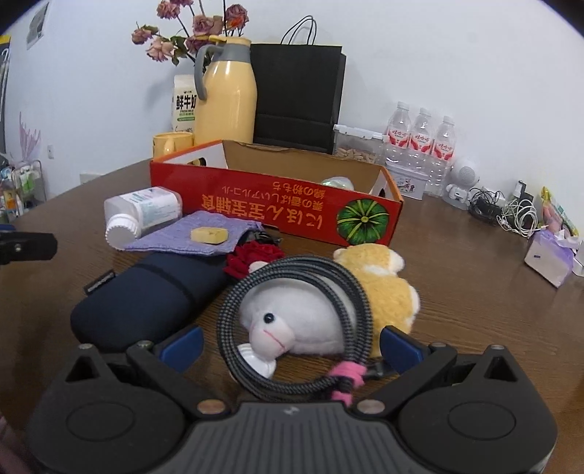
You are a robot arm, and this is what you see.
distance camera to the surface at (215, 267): 21.3 cm.
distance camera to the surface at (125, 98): 78.5 cm.
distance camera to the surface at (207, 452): 4.0 cm.
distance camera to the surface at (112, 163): 95.3 cm.
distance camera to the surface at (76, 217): 31.4 cm.
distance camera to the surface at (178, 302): 17.1 cm.
